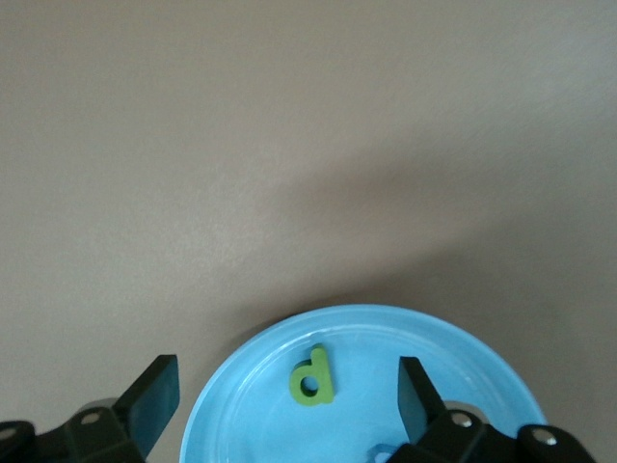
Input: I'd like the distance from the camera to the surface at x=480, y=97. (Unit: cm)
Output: Estimated at 20.6 cm.
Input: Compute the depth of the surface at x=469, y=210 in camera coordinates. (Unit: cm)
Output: Approximately 21.0 cm.
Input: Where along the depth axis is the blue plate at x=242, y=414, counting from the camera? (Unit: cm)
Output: The depth is 21.7 cm.
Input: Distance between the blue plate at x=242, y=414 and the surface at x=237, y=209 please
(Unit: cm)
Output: It's about 12.0 cm.
